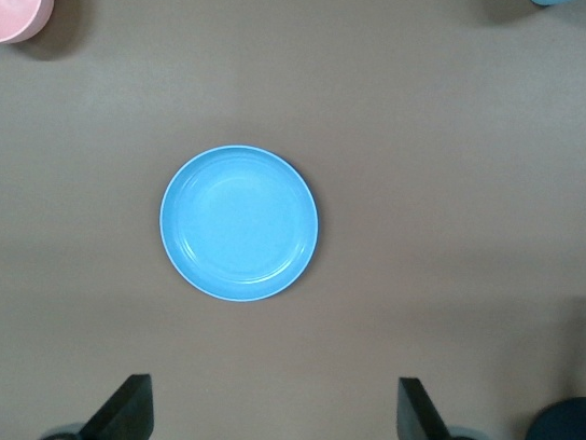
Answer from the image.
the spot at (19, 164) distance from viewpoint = 22in
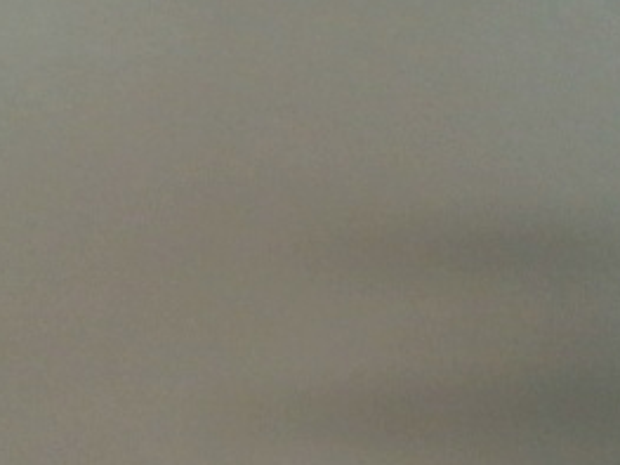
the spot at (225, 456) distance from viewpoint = 21in
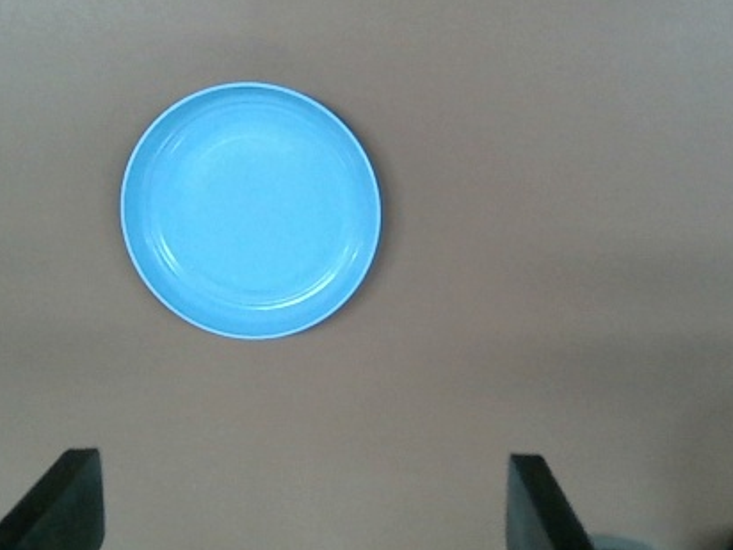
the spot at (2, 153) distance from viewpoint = 21in
